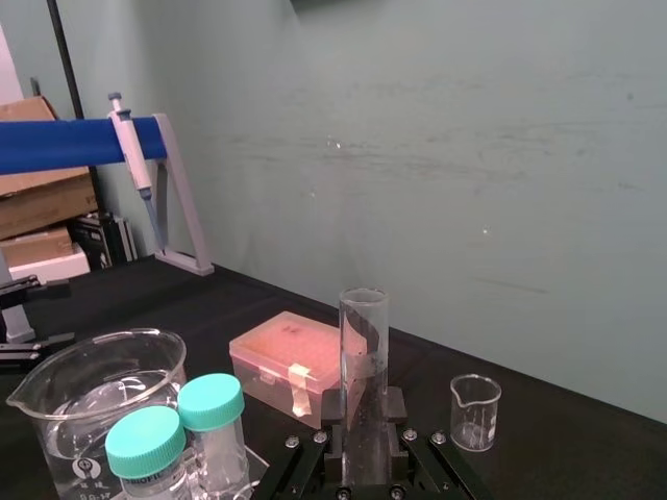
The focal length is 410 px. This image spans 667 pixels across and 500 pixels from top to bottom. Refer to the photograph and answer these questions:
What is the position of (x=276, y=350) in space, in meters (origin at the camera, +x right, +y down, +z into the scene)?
(-0.058, 0.089, 0.388)

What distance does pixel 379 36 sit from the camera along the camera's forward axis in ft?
2.374

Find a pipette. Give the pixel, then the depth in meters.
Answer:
(134, 166), 0.624 meters

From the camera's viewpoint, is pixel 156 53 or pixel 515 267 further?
pixel 156 53

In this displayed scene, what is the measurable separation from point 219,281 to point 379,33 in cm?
51.8

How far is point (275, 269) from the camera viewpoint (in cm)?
112.5

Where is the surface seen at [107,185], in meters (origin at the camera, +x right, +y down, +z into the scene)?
(-0.986, -0.304, 1.750)

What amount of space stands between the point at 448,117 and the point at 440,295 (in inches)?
12.98

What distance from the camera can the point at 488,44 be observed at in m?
0.613

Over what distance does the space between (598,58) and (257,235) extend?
2.779ft

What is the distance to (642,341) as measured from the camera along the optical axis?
1.936 feet

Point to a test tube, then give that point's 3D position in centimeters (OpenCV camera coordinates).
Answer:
(363, 365), at (0.9, 3.9, 14.8)

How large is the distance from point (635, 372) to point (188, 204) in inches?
29.83

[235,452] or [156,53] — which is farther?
[156,53]

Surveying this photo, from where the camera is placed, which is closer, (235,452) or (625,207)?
(235,452)

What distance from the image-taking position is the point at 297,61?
0.864m

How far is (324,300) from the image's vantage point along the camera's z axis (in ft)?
3.386

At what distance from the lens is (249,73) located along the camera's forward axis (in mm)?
968

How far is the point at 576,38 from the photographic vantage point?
54.1 centimetres
